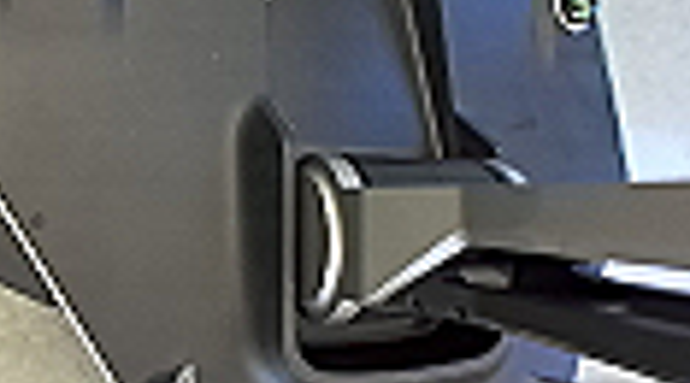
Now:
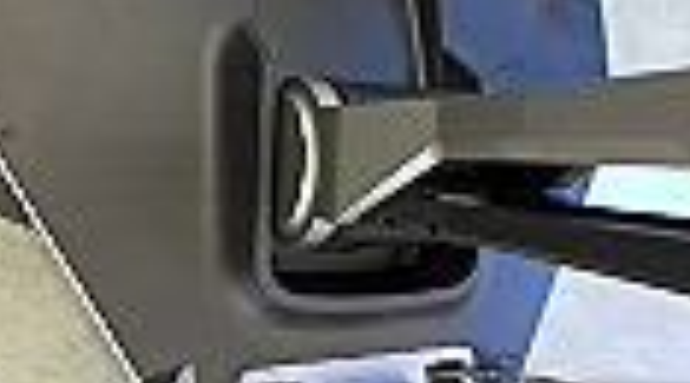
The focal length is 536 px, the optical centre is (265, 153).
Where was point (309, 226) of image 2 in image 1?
[335, 307]
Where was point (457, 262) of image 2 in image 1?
[482, 328]
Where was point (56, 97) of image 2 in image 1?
[83, 183]
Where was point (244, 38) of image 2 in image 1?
[262, 115]
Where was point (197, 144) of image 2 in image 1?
[220, 222]
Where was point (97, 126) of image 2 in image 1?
[123, 210]
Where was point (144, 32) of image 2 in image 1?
[166, 115]
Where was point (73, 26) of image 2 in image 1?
[99, 113]
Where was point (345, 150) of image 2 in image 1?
[370, 233]
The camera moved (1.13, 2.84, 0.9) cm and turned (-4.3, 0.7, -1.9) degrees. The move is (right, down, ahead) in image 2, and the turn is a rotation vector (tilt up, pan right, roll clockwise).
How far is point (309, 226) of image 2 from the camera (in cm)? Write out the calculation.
In image 1: (335, 307)
Lens distortion: small
With the camera's turn undone = (335, 307) rotated by (4.3, -0.7, 1.9) degrees = (323, 266)
Parallax in y = 266 - 226 = 40 px
Pixels from centre = 266 - 153 = 113 px
Depth = (focal length × move down - pixels from centre × move ahead) / parallax = (536 × 2.84 - 113 × 0.9) / 40 = (1522.24 - 101.7) / 40 = 1420.54 / 40 = 35.5 cm
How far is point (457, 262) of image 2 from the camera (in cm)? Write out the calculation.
In image 1: (482, 328)
Lens distortion: small
With the camera's turn undone = (482, 328) rotated by (4.3, -0.7, 1.9) degrees = (465, 291)
Parallax in y = 291 - 262 = 29 px
Pixels from centre = 291 - 153 = 138 px
Depth = (focal length × move down - pixels from centre × move ahead) / parallax = (536 × 2.84 - 138 × 0.9) / 29 = (1522.24 - 124.2) / 29 = 1398.04 / 29 = 48.2 cm
